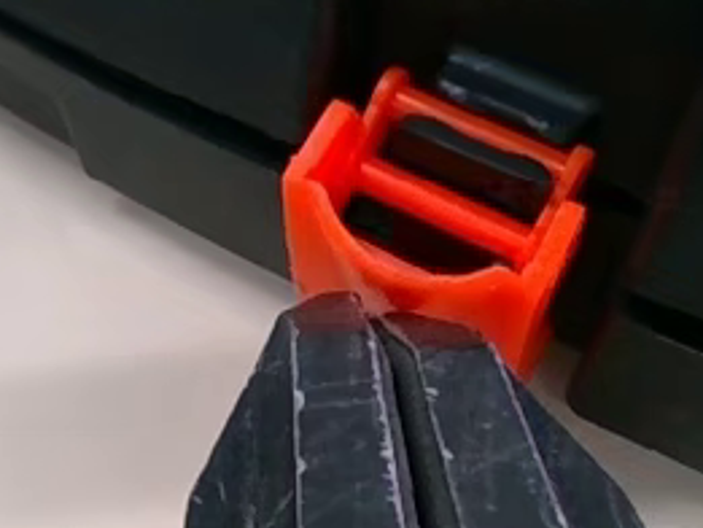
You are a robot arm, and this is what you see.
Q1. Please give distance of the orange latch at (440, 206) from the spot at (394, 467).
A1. 1.6 in

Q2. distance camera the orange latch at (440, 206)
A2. 4.0 in

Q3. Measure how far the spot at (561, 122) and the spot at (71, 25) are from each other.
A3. 2.3 in

